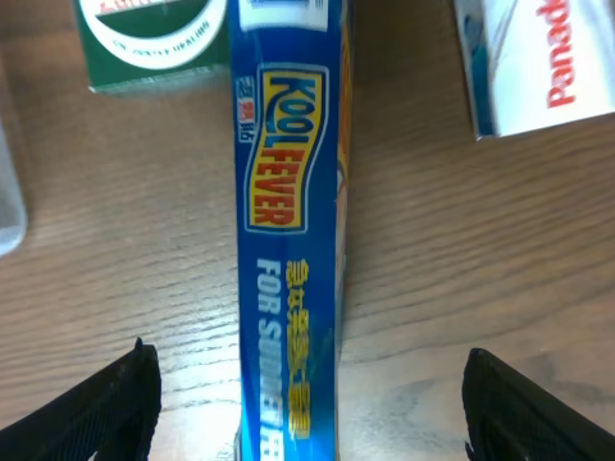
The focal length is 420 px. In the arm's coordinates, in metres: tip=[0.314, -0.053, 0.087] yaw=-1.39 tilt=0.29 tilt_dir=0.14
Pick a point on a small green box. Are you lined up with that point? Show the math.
Small green box: at (154, 40)
Spot straight below the gripper: (310, 381)
Error right in the image ≈ -0.060 m
Error up in the image ≈ 0.096 m
Image right, in the arm's axes = (cos(yaw), sin(yaw)) = (cos(-1.39), sin(-1.39)) = (0.180, -0.984)
Image up, in the arm's axes = (-sin(yaw), cos(yaw)) = (0.984, 0.180)
Move = error right × image right + error up × image up = -0.060 × (0.180, -0.984) + 0.096 × (0.984, 0.180) = (0.084, 0.076) m
New position = tip + move = (0.314, -0.053) + (0.084, 0.076) = (0.398, 0.023) m
Distance to move = √(0.084² + 0.076²) = 0.113 m
Lined up (within 0.02 m)? 0.113 ≥ 0.02, so no
